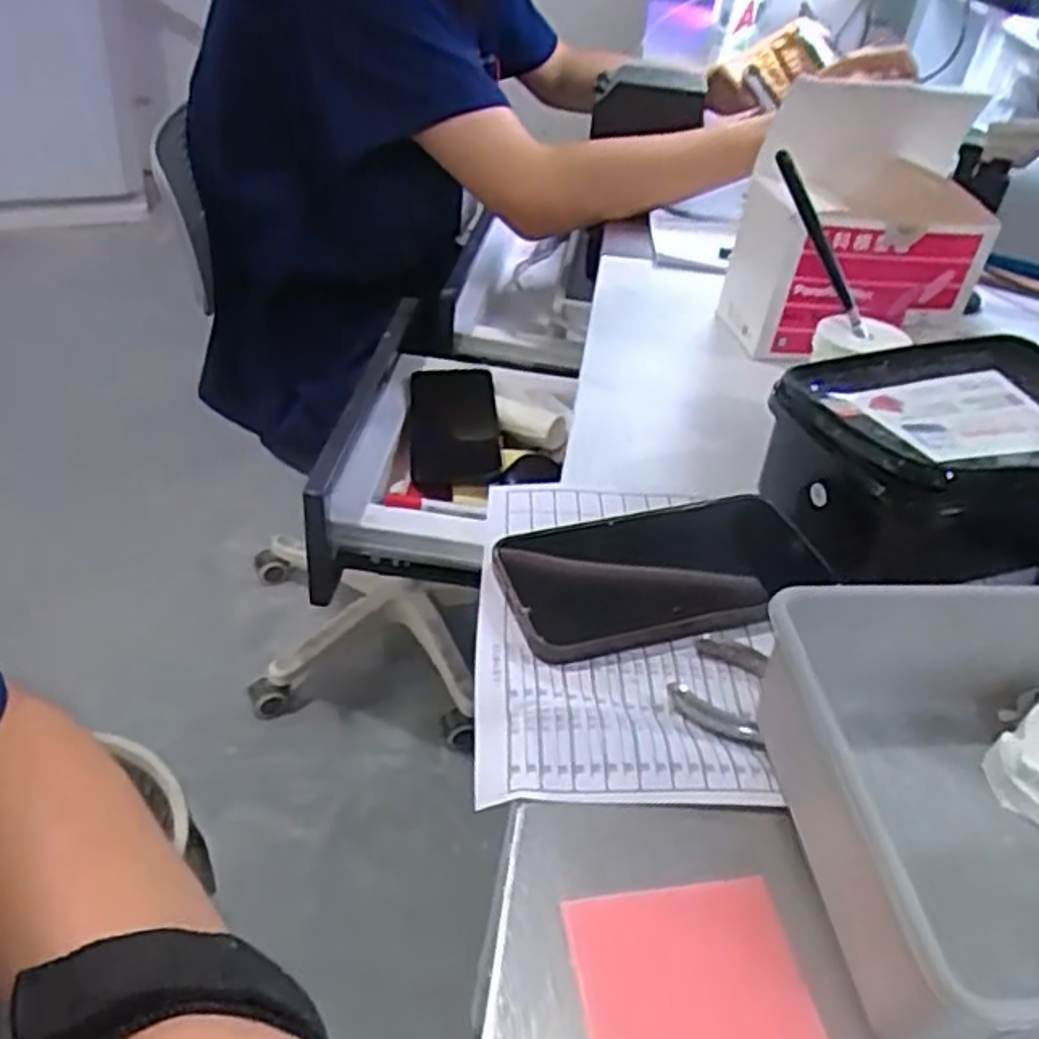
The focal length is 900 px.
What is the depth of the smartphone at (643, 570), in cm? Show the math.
Opposite edges: (508, 606), (809, 547)
Physical span across the line of sight: about 15.3 cm
Span in pixels = sqrt((809 - 508)^2 + (606 - 547)^2) = 307 px
Depth = focal length * physical span / span in pixels = 900 * 15.3 / 307 = 44.9 cm
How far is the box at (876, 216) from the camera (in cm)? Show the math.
Opposite edges: (737, 228), (1000, 228)
Physical span across the line of sight: about 18.7 cm
Span in pixels = 1000 - 737 = 263 px
Depth = focal length * physical span / span in pixels = 900 * 18.7 / 263 = 64.0 cm
